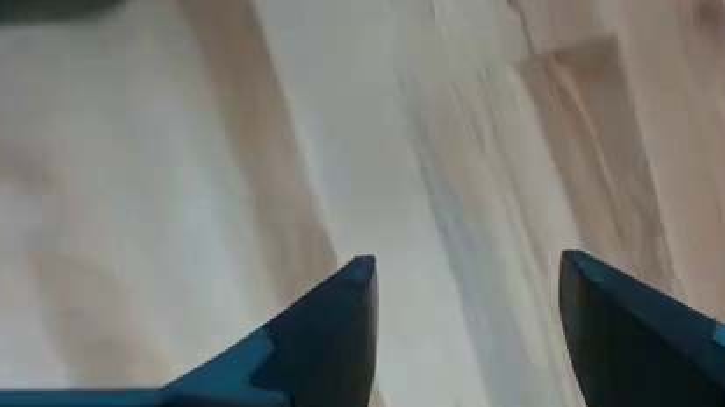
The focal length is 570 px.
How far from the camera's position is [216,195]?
0.259m

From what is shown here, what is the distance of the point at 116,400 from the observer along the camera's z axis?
0.038 m

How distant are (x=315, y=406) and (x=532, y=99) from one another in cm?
19.5

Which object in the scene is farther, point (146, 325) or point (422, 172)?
point (146, 325)

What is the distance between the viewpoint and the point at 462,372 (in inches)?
10.02

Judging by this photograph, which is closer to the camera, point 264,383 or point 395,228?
point 264,383

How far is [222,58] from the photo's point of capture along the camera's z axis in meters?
0.250

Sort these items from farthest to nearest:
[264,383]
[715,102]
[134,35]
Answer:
1. [134,35]
2. [715,102]
3. [264,383]

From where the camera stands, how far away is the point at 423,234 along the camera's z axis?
0.248 metres

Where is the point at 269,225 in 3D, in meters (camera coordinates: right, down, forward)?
(-0.041, 0.009, 0.258)

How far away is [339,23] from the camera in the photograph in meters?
0.241

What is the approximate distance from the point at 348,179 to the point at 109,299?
12.5cm

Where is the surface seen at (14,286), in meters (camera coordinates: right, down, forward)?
(-0.161, 0.038, 0.280)

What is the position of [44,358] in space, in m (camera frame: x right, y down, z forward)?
(-0.149, 0.073, 0.283)

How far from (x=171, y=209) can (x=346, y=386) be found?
20.1 centimetres

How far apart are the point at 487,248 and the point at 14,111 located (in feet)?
0.723

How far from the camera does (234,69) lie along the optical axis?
0.250 m

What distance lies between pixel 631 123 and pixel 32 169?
26.6 cm

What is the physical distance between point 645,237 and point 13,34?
292 mm

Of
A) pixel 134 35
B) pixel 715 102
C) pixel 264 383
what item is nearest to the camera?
pixel 264 383

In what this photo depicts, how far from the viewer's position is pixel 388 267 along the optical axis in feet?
0.828

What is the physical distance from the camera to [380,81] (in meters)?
0.242
